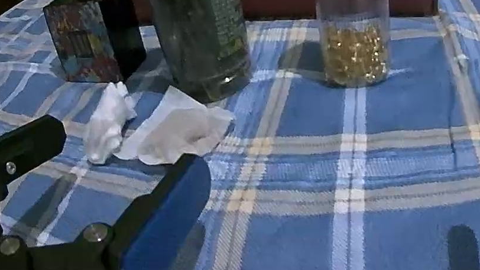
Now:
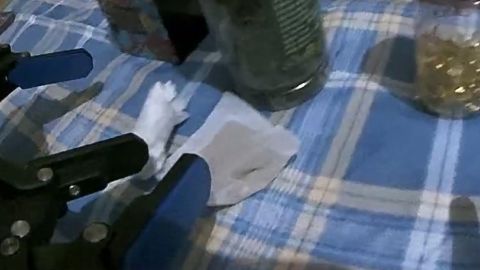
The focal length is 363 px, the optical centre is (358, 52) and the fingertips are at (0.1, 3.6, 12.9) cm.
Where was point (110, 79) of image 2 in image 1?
[58, 102]
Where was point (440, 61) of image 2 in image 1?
[340, 40]
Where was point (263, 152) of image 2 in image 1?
[207, 120]
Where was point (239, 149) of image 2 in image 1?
[187, 122]
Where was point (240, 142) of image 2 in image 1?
[187, 118]
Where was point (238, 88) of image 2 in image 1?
[180, 84]
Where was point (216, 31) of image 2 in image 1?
[161, 35]
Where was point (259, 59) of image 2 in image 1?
[199, 53]
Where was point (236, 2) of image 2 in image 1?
[182, 1]
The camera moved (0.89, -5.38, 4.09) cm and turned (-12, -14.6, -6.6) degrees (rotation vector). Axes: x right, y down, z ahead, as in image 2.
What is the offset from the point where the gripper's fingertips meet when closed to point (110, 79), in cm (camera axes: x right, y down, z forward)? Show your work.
Same point in image 1: (58, 102)
Lens distortion: large, but it has little effect on this depth
Corrected for the turn = (58, 102) rotated by (12, 14.6, 6.6) degrees = (189, -1)
Disparity in y = -1 - 79 = -80 px
Pixels from centre = -1 - 52 = -53 px
Depth = (focal length · move down - pixels from centre · move ahead) / disparity = (363 · (-5.38) - (-53) · 4.09) / (-80) = (-1952.94 - (-216.77)) / (-80) = -1736.17 / (-80) = 21.7 cm
Right of the camera ≈ -17.8 cm
Down from the camera ≈ 1.9 cm
From the fingertips = (right, down, depth) - fingertips = (-17.8, 1.9, 21.7) - (0.1, 3.6, 12.9) = (-17.9, -1.7, 8.8) cm
Between the fingers? no
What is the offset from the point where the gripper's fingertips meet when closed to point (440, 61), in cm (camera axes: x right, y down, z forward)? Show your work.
Same point in image 1: (340, 40)
Lens distortion: small
Corrected for the turn = (340, 40) rotated by (12, 14.6, 6.6) degrees = (441, -36)
Disparity in y = -36 - 61 = -97 px
Pixels from centre = -36 - 52 = -88 px
Depth = (focal length · move down - pixels from centre · move ahead) / disparity = (363 · (-5.38) - (-88) · 4.09) / (-97) = (-1952.94 - (-359.92)) / (-97) = -1593.02 / (-97) = 16.4 cm
Right of the camera = (x - centre x) · depth / focal length = (440 - 358) · 16.4 / 363 = 3.7 cm
Down from the camera = (y - centre y) · depth / focal length = (61 - 52) · 16.4 / 363 = 0.4 cm
From the fingertips = (right, down, depth) - fingertips = (3.7, 0.4, 16.4) - (0.1, 3.6, 12.9) = (3.6, -3.2, 3.5) cm
Between the fingers? no
